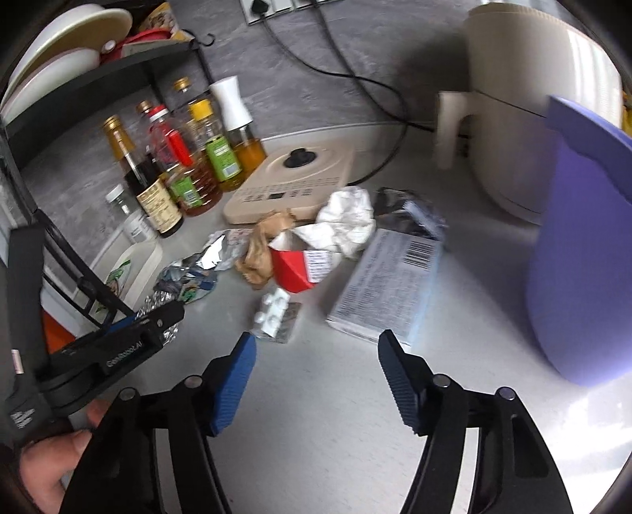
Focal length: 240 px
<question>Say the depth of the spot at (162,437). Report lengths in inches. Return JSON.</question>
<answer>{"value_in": 5.9}</answer>
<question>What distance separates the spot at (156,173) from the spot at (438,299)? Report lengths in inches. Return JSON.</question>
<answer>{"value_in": 17.6}</answer>
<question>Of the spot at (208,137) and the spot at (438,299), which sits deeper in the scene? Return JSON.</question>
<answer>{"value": "spot at (208,137)"}</answer>
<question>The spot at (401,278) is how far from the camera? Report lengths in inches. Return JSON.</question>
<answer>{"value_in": 7.2}</answer>
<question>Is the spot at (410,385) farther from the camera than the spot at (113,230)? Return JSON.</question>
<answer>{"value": false}</answer>
